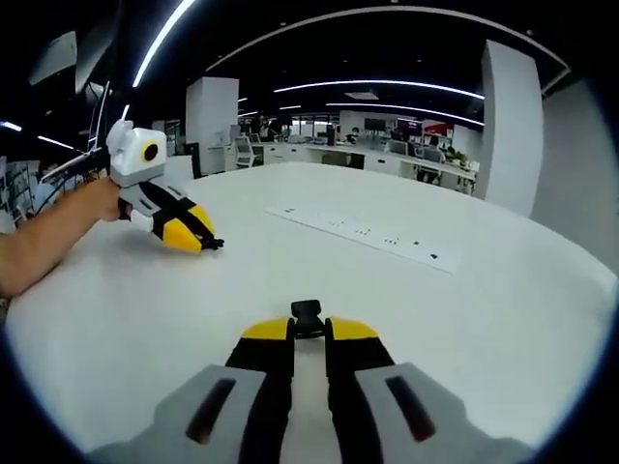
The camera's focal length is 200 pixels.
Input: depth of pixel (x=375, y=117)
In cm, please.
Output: 462.2
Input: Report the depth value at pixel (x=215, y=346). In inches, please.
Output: 4.5
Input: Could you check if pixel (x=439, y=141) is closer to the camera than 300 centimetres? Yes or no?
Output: no
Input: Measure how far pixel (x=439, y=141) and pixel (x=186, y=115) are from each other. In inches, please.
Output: 248.4
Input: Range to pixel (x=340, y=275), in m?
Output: 0.195
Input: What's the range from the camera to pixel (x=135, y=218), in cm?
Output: 17.6
